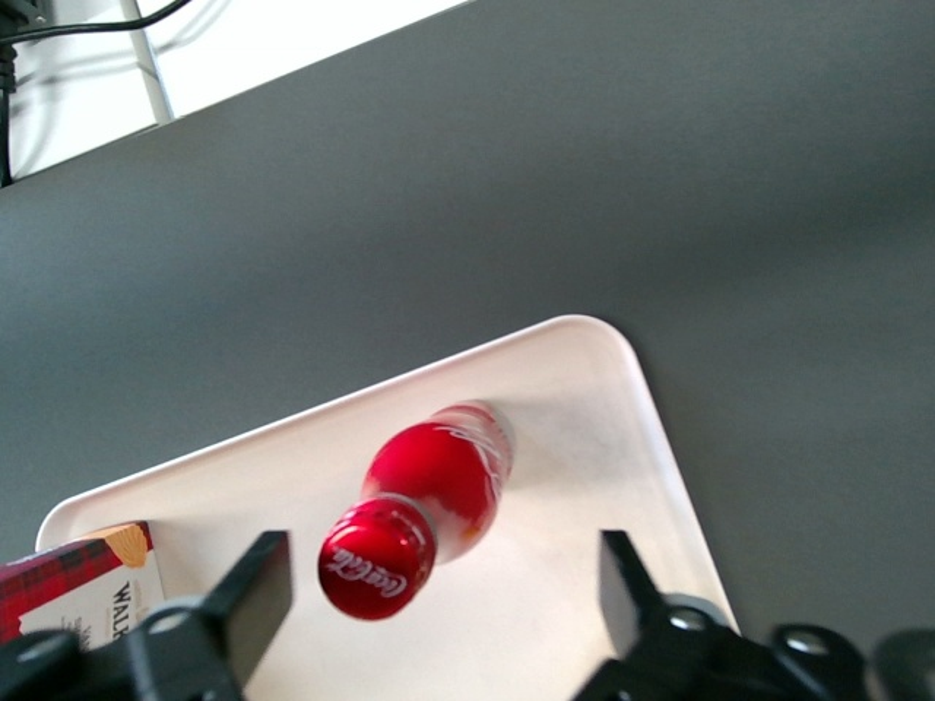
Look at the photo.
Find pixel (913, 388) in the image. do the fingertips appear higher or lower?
lower
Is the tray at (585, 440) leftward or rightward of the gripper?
right
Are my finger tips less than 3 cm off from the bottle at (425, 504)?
yep
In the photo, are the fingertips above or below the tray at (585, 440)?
below
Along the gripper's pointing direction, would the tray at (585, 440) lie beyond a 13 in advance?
nope
